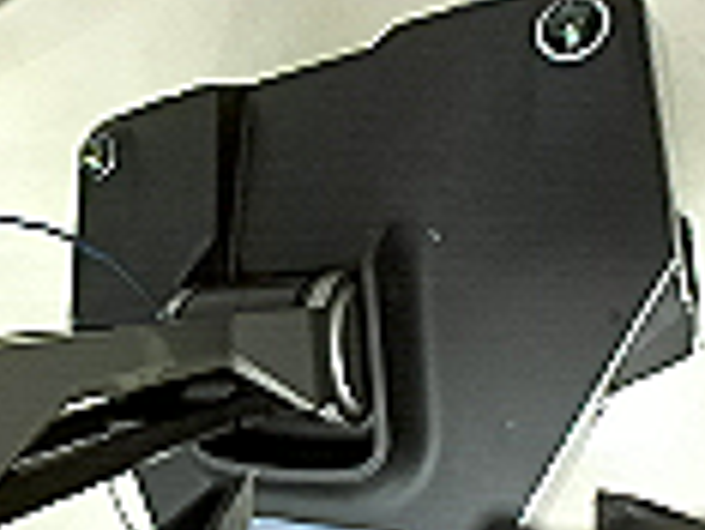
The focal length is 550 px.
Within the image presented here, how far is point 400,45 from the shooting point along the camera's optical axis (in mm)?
496

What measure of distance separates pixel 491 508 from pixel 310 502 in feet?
0.503

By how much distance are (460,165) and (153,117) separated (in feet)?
1.274

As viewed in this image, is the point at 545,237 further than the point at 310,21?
No

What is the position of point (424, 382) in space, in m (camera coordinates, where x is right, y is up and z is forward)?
(0.059, -0.096, 0.443)

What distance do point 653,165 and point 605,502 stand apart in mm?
351

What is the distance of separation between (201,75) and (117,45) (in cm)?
22.8

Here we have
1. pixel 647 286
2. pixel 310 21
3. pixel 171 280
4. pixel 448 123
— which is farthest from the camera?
pixel 310 21

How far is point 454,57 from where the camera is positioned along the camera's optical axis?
1.555 feet

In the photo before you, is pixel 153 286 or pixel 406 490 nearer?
pixel 406 490

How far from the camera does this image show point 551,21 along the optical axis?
435mm

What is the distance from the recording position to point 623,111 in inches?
16.40

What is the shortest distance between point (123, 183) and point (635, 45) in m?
0.552

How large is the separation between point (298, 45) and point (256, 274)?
45.4 cm

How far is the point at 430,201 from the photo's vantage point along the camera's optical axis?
1.531 feet

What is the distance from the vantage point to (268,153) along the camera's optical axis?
613 mm

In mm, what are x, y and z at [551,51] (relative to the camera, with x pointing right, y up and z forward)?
(159, 171, 436)

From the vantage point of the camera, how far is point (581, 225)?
0.420 metres

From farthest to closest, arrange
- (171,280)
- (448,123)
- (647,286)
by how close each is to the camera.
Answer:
(171,280) → (448,123) → (647,286)

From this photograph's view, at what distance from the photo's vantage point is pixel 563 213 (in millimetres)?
426

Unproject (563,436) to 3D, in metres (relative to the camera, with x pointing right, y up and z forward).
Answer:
(0.155, -0.127, 0.402)

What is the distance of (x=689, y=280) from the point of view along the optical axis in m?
0.416
